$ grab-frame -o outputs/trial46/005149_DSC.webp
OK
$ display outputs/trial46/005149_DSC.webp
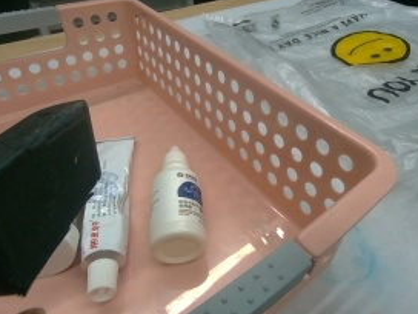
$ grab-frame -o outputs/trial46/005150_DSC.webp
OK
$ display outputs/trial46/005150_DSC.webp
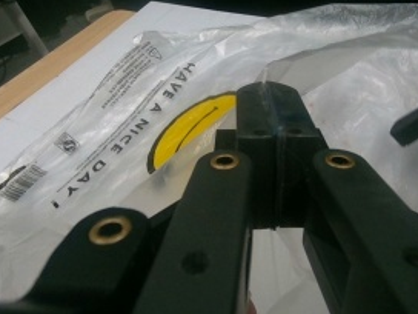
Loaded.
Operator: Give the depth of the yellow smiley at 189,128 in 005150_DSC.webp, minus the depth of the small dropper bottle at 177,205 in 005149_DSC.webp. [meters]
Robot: 0.14 meters
